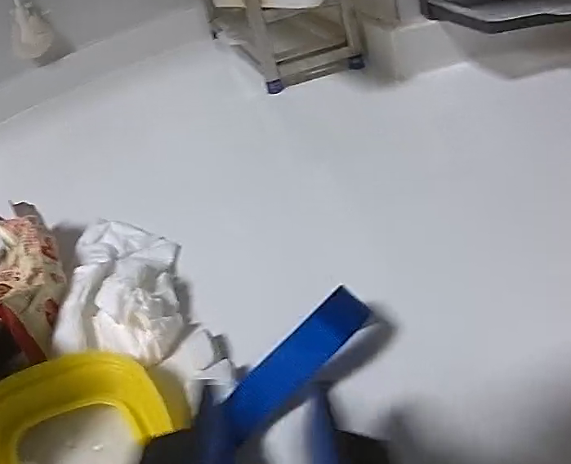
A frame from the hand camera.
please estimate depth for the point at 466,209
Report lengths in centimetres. around 22.9 cm
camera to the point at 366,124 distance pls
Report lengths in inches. around 12.2 in
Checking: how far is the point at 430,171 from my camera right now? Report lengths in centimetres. around 25.9 cm
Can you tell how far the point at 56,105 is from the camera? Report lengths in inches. around 19.5 in
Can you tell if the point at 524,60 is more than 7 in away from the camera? yes
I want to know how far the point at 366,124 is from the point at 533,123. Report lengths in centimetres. around 10.6 cm
